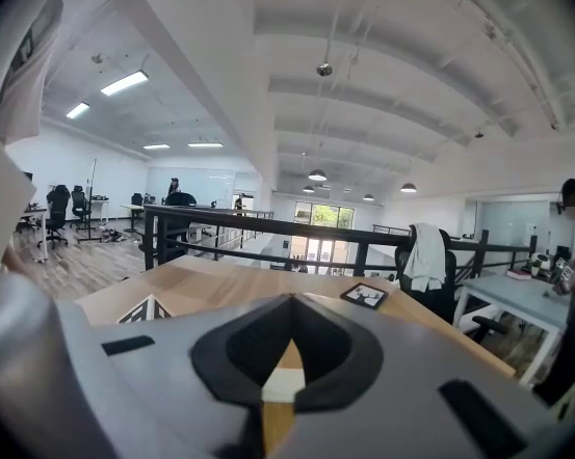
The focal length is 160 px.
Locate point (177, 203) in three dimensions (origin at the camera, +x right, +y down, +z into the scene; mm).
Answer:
(-1500, -341, 1874)

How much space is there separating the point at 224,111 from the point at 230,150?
13.731 ft

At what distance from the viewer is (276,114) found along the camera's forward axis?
373.0cm

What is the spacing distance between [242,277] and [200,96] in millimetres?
1787

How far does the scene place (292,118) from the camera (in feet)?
12.597

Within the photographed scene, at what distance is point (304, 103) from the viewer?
3.070 meters

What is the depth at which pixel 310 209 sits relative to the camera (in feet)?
21.104

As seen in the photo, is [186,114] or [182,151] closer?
[186,114]

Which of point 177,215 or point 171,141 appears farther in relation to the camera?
point 171,141

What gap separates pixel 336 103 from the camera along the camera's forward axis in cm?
285.5

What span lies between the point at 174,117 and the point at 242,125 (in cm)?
369.9

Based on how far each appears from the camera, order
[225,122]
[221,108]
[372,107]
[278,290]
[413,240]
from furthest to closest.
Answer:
[372,107] > [225,122] > [221,108] > [413,240] > [278,290]

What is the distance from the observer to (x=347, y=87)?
91.77 inches

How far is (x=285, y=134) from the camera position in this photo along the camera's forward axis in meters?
4.552

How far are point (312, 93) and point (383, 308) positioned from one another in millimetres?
3737

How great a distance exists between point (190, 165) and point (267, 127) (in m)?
3.586

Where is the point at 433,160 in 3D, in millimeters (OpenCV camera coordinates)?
(4928, -2266, 3820)

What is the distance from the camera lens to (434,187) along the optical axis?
384.5 centimetres

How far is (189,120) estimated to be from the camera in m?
3.909

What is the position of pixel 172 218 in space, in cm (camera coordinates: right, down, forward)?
(-79.2, -6.5, 94.3)

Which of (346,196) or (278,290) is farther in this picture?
(346,196)

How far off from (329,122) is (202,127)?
3.934 m

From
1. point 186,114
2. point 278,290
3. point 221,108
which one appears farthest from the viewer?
point 186,114
